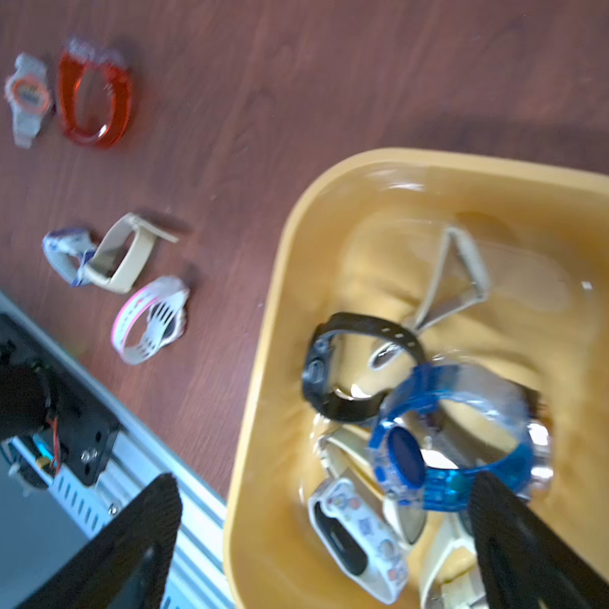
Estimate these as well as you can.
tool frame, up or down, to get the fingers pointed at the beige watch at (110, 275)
down

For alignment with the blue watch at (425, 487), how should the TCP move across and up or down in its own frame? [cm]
right: 4.9 centimeters and down: 6.9 centimeters

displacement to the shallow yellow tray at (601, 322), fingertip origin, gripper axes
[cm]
right: 13.7 centimeters, up: 0.2 centimeters and forward: 8.7 centimeters

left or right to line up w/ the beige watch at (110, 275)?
left

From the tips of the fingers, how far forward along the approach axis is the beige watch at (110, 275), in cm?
20.3 centimeters

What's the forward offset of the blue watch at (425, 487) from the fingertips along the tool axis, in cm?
5.3 centimeters

